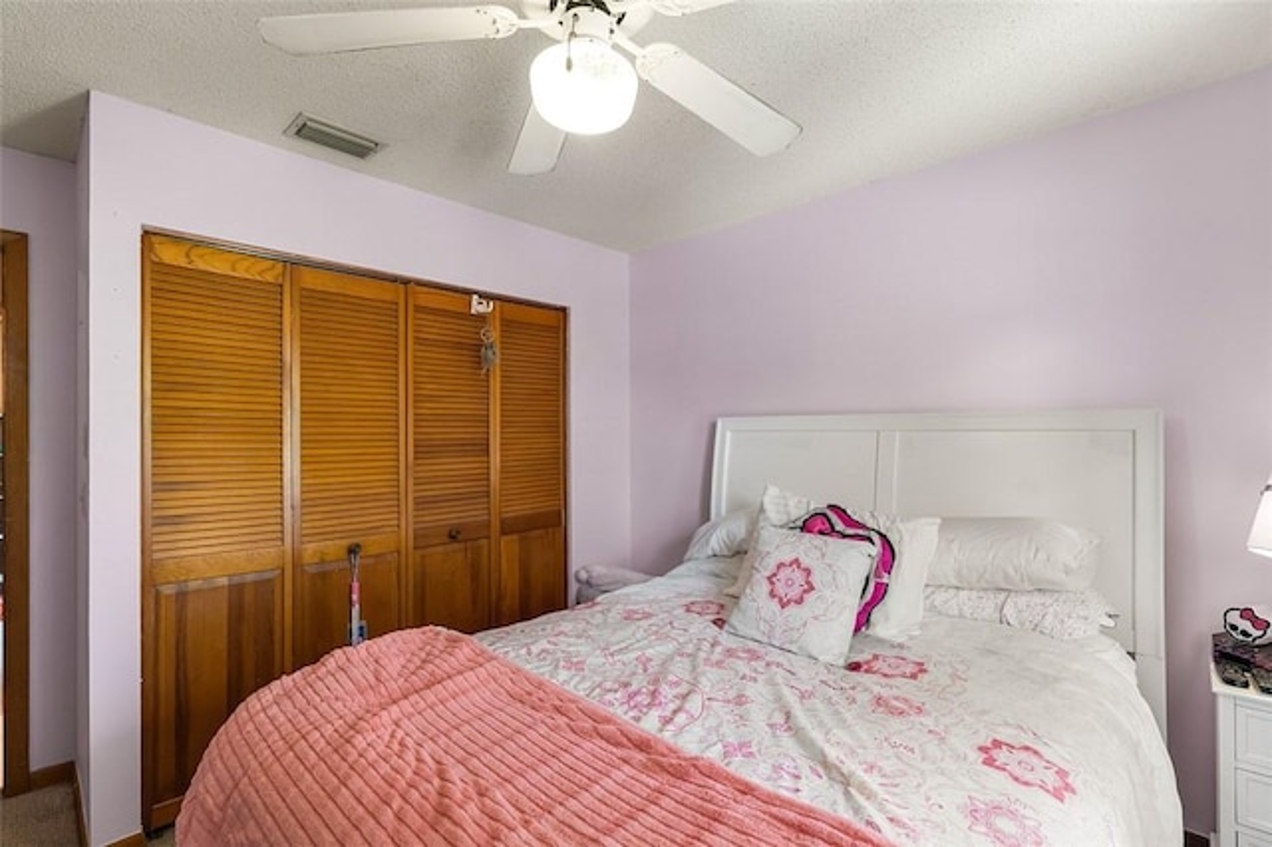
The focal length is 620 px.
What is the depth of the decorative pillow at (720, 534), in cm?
263.1
